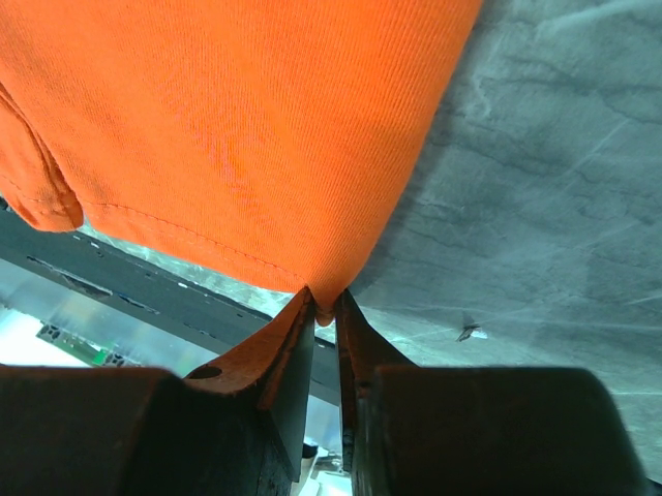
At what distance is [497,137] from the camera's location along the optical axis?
0.240 ft

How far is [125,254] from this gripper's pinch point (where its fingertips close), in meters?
0.124

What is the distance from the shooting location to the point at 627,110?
61mm

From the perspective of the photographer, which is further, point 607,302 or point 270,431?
point 607,302

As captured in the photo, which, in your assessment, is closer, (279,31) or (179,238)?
(279,31)

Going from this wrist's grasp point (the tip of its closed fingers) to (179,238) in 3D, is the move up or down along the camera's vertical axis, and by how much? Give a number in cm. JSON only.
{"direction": "up", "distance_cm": 2.1}

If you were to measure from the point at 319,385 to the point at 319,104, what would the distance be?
0.225 m

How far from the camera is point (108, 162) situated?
118 mm

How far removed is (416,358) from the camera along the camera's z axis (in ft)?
0.576

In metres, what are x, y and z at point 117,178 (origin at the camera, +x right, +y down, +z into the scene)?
(-0.067, -0.021, 0.123)

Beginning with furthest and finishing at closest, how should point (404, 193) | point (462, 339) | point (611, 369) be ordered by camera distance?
point (462, 339) → point (611, 369) → point (404, 193)

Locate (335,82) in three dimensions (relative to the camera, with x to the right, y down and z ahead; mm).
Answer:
(-1, -29, 71)

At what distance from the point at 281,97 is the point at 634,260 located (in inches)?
3.15

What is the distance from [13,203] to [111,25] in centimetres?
9.3

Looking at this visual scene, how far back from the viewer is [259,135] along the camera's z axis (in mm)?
90

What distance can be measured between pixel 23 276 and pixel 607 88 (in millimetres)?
445

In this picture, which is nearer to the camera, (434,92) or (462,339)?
(434,92)

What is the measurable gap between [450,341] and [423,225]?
0.218 feet

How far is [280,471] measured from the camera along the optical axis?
0.079m

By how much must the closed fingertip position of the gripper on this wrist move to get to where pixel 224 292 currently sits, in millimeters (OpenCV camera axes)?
(-51, 5, 52)

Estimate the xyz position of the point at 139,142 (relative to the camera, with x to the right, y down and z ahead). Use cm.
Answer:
(-5.3, -2.8, 10.7)

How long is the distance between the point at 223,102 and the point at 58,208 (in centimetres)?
8.6

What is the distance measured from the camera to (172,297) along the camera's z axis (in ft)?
0.766

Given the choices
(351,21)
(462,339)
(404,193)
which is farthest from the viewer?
(462,339)

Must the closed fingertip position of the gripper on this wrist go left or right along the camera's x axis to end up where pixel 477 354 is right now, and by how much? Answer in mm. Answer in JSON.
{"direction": "right", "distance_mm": 57}

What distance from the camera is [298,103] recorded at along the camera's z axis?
78mm

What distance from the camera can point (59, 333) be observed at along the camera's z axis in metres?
0.672
